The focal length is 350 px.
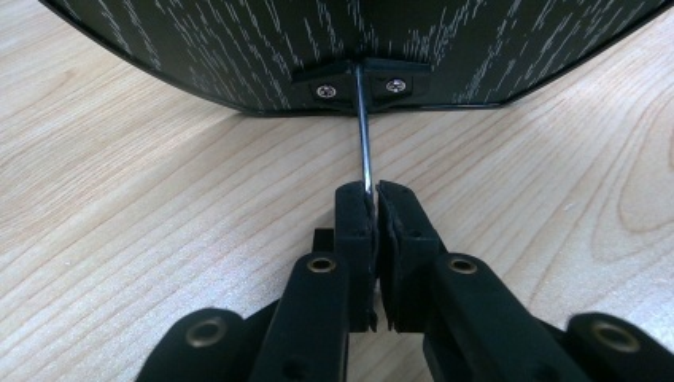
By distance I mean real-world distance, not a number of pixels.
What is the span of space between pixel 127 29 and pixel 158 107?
0.08m

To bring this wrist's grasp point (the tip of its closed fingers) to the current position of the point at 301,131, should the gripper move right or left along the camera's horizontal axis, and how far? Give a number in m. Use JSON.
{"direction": "left", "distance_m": 0.024}

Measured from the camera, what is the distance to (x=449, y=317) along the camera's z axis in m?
0.06

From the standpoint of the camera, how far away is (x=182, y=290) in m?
0.11

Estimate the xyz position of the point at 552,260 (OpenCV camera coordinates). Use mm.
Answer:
(63, 20, 101)

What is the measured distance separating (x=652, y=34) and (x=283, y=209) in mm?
170

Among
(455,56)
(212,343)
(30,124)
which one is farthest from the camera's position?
(30,124)

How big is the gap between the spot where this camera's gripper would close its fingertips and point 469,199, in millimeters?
35

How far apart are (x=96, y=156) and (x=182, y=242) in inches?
2.55

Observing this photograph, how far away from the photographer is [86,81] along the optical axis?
175 mm

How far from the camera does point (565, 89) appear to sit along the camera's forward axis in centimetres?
13.5

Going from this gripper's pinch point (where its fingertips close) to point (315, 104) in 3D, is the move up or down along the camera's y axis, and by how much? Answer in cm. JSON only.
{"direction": "up", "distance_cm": 3.6}

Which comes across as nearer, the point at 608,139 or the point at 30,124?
the point at 608,139

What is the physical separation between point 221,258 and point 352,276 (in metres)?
0.06

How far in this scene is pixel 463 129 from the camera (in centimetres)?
13.1

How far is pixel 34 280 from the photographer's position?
0.12 metres

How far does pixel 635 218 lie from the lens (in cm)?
10.5

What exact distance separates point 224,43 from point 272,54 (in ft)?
0.04

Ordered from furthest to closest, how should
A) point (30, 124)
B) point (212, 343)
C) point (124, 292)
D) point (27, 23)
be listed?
point (27, 23), point (30, 124), point (124, 292), point (212, 343)

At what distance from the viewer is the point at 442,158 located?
12.5 centimetres

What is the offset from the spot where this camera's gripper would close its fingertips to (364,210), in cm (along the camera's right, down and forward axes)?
(-0.3, -0.3, -2.9)

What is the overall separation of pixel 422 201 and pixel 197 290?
0.257ft

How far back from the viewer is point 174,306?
4.22 inches

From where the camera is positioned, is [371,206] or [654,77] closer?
[371,206]

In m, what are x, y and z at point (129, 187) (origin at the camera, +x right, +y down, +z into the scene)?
(-0.081, -0.002, 0.134)

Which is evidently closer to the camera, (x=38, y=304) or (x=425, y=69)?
(x=425, y=69)

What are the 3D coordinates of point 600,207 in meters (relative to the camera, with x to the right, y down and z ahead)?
(0.083, 0.005, 0.108)
